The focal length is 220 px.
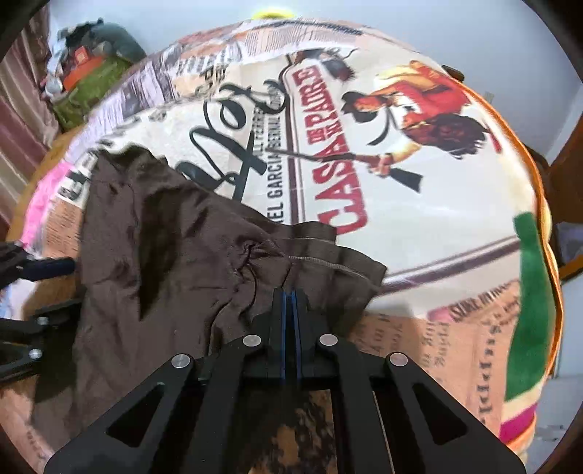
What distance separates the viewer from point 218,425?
0.131 ft

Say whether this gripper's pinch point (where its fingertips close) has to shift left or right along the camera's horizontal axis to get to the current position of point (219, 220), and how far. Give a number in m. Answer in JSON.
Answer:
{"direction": "left", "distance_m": 0.043}

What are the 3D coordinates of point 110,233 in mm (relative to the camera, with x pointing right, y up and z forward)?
(-119, 6, 121)

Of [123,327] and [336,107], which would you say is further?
[336,107]

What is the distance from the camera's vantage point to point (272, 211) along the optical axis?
180mm

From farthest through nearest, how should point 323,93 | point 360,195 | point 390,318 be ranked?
point 323,93 > point 360,195 > point 390,318

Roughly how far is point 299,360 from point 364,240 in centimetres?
10.2

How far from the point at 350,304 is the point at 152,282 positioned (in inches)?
4.83

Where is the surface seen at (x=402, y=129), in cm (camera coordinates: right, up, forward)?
(11.0, 10.5, 17.1)

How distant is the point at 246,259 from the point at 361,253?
0.071 m

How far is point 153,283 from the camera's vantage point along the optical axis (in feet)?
0.410

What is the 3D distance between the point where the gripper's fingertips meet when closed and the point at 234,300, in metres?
0.031

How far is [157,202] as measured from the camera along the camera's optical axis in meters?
0.128

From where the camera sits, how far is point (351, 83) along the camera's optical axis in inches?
8.41

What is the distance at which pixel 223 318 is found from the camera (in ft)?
0.407

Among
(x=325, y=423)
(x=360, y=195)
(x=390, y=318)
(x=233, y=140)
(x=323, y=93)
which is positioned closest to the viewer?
(x=325, y=423)

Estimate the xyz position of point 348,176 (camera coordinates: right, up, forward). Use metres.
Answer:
(0.053, 0.054, 0.175)

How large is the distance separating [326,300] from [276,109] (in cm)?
21.6

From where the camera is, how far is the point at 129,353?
104mm

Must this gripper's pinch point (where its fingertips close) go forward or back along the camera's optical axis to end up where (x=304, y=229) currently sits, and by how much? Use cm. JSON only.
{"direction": "forward", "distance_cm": 3.1}

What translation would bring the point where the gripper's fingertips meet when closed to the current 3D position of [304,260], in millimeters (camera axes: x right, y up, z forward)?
(11, 25, 6)

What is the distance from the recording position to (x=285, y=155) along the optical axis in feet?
0.665

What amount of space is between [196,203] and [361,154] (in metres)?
0.140

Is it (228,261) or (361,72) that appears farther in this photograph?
(361,72)

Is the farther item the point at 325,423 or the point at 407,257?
the point at 407,257

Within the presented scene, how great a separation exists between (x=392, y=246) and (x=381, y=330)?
55 mm

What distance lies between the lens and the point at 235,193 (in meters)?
0.185
